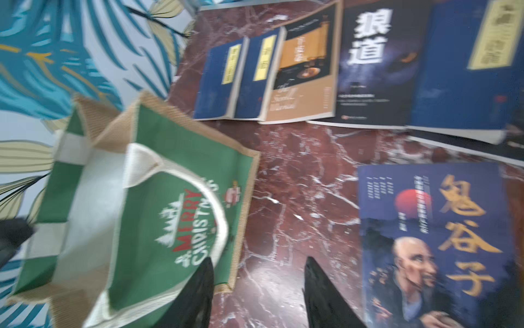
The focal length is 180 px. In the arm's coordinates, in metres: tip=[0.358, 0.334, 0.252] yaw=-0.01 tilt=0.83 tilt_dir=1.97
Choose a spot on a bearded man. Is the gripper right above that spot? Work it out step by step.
Bearded man: at (416, 266)
Going straight down, the gripper lands at: (316, 234)
Gap right in the image ≈ 0.122 m
Gap up in the image ≈ -0.031 m
Image right, in the arm's axes = (cos(yaw), sin(yaw)) = (cos(-0.01), sin(-0.01)) = (1.000, -0.010)
Image up, in the arm's axes = (-sin(yaw), cos(yaw)) = (0.010, 1.000)
Move = gap right × image right + gap up × image up = 0.122 × (1.000, -0.010) + (-0.031) × (0.010, 1.000) = (0.122, -0.032) m
New position = tip + move = (0.358, 0.334) + (0.122, -0.032) = (0.480, 0.302) m
Length of the move = √(0.122² + (-0.032)²) = 0.126 m
Lined up (within 0.02 m)? 0.126 ≥ 0.02, so no
